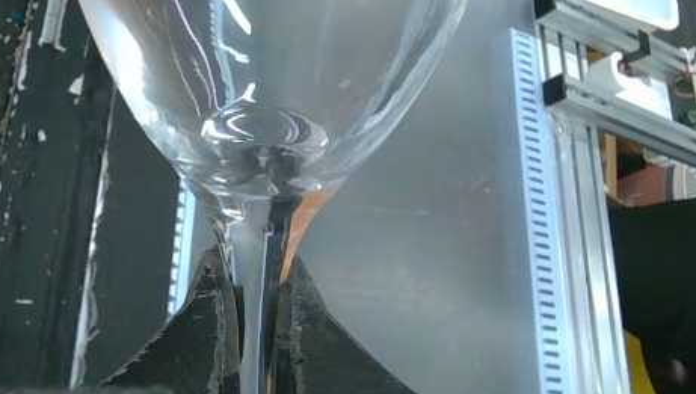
how far is it the spot at pixel (192, 260) to the spot at pixel (77, 218)
A) 40 millimeters
B) 81 millimeters
B
Give me the depth of the spot at pixel (77, 218).
A) 393 millimeters
B) 242 millimeters
C) 639 millimeters
A
Estimate the camera's range to the spot at pixel (192, 260).
A) 431 millimeters
B) 694 millimeters
A
Say how far the spot at pixel (372, 322) is from the spot at pixel (597, 301).
A) 91 millimeters
B) 161 millimeters
C) 285 millimeters
C
